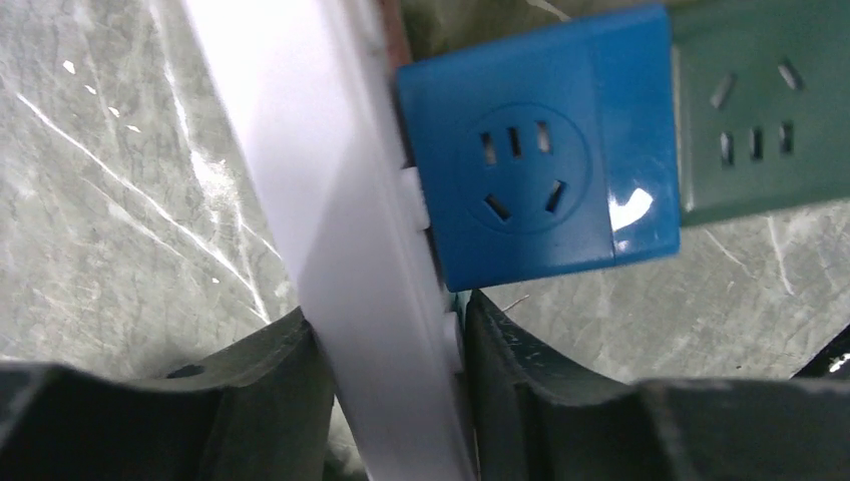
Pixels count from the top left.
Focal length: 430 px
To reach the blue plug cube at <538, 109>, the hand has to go right.
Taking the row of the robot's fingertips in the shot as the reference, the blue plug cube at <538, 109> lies above it.
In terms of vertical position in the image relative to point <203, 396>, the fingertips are further up.
